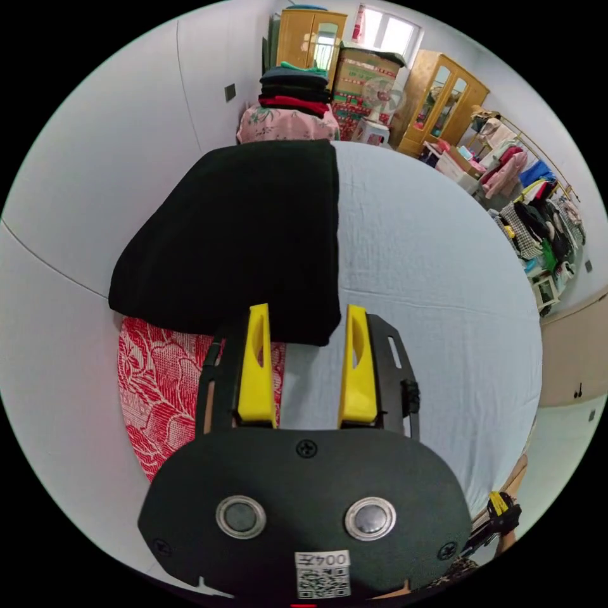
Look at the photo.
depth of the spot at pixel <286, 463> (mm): 41
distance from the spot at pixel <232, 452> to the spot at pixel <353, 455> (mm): 38
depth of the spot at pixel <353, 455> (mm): 44
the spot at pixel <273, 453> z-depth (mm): 44
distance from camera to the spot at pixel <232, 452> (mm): 43
